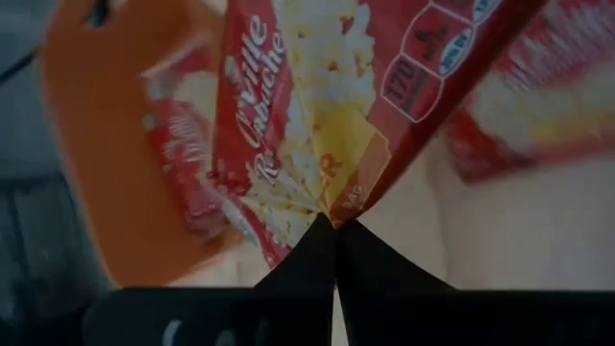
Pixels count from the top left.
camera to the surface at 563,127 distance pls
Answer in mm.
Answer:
199 mm
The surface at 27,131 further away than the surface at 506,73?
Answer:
yes
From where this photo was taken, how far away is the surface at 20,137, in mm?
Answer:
2365 mm
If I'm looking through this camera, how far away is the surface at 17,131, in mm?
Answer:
2380 mm
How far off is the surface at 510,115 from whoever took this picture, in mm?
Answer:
211 mm
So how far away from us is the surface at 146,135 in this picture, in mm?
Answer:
356 mm
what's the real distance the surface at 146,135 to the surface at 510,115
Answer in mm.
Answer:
356 mm
